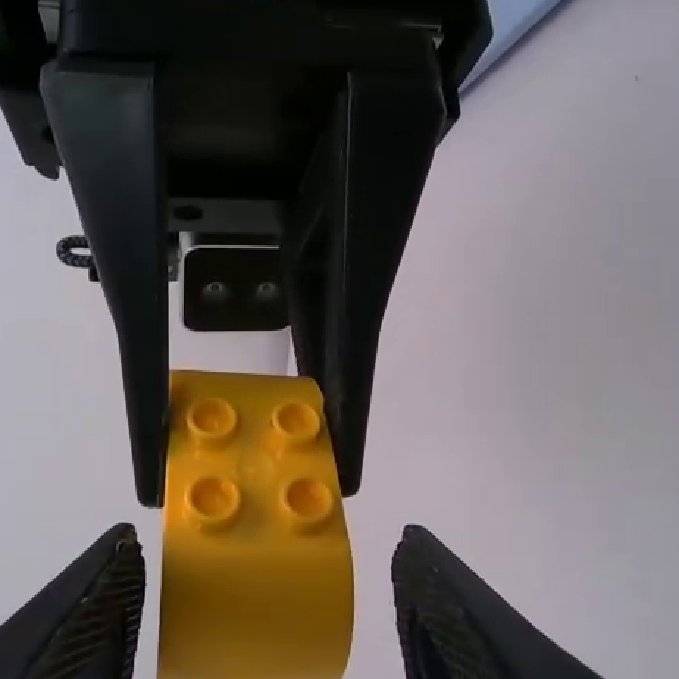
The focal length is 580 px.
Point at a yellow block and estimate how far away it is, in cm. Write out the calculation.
Location: (257, 613)
Edge pixels: (163, 530), (348, 537)
Size in the image = √((348 − 163)² + (537 − 530)²) = 185 px
Actual size ≈ 3.1 cm
Depth = focal length × actual size ÷ size in the image = 580 × 3.1 ÷ 185 = 9.7 cm
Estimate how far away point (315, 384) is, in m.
0.120
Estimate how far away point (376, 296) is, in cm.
10.9
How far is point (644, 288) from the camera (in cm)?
26.4
